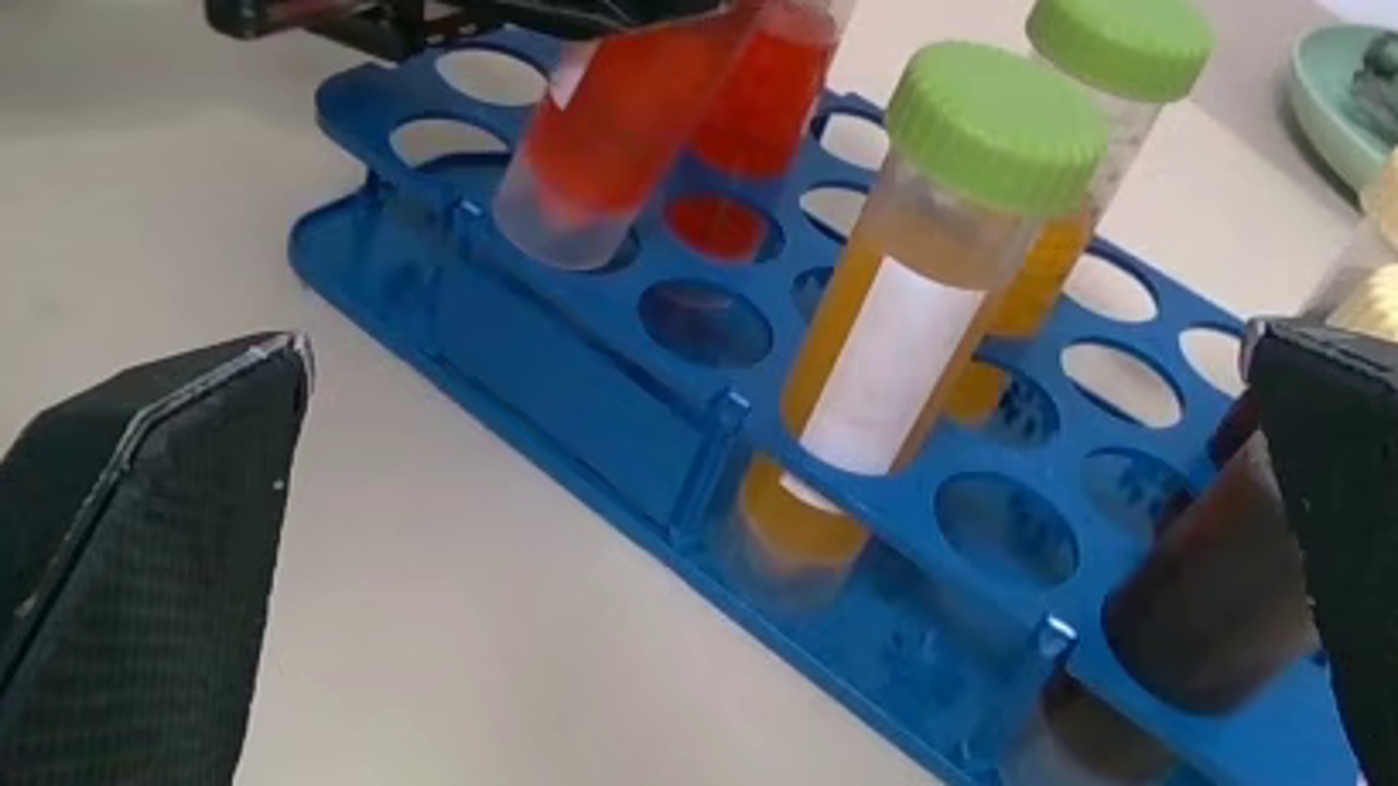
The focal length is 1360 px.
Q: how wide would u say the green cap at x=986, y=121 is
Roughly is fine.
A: 3 cm
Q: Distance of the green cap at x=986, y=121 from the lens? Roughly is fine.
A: 20 cm
